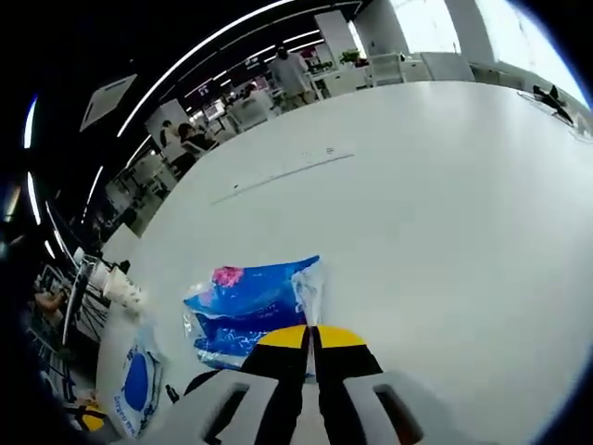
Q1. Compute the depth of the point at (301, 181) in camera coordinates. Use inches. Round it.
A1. Roughly 12 in.

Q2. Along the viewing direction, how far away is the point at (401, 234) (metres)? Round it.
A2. About 0.17 m.

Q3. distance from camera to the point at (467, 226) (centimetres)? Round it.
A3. 14 cm, roughly.

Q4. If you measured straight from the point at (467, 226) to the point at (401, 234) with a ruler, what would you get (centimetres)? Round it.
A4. 7 cm

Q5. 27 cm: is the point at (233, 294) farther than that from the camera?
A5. No

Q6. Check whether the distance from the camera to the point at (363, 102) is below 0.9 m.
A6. Yes

